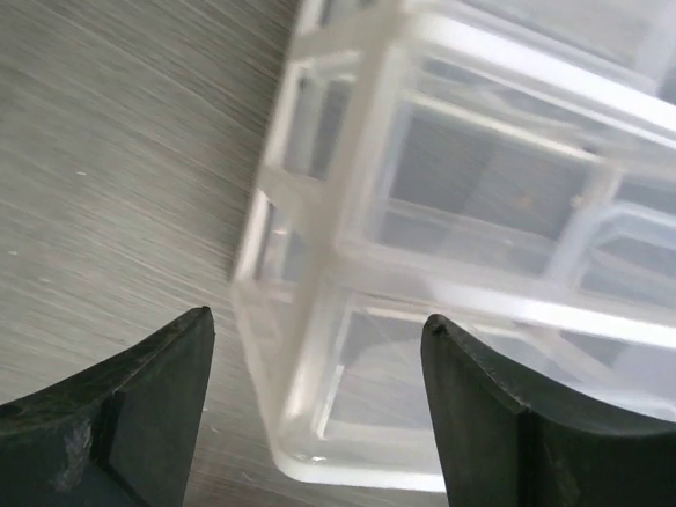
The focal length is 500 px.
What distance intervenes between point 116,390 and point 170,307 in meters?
0.227

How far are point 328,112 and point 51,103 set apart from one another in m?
0.145

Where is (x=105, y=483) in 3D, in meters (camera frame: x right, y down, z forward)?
(-0.036, 0.035, 0.075)

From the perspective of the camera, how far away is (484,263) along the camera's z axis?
1.155ft

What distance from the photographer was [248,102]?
276 mm

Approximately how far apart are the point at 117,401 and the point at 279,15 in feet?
0.791

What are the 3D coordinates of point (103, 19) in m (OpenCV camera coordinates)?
(-0.116, -0.116, 0.245)

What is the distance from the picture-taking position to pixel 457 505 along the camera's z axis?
108 millimetres

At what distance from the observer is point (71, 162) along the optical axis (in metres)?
0.260

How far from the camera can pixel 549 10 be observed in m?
0.309

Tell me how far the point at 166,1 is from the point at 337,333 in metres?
0.199

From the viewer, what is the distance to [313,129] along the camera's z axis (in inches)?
11.42

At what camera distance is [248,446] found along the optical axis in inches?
13.60

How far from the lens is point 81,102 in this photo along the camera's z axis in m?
0.253

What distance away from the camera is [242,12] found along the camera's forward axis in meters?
0.262

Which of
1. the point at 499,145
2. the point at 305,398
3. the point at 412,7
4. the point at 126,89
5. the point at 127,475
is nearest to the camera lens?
the point at 127,475

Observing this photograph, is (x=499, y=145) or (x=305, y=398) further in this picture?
(x=499, y=145)

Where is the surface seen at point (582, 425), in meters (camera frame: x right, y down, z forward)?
(0.032, 0.022, 0.065)

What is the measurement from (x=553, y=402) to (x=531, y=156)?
11.40 inches

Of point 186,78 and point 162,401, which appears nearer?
point 162,401

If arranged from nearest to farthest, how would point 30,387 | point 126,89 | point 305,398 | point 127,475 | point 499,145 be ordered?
1. point 127,475
2. point 305,398
3. point 126,89
4. point 30,387
5. point 499,145

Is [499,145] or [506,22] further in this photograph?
[499,145]

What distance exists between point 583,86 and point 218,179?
194 millimetres
